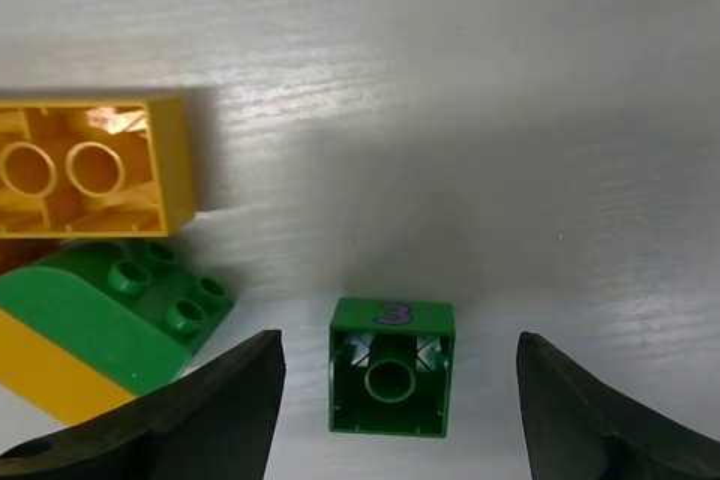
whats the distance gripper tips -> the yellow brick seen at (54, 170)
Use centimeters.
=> 9.0 cm
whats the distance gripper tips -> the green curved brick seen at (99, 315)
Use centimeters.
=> 7.1 cm
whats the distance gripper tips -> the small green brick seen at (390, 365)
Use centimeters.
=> 0.8 cm
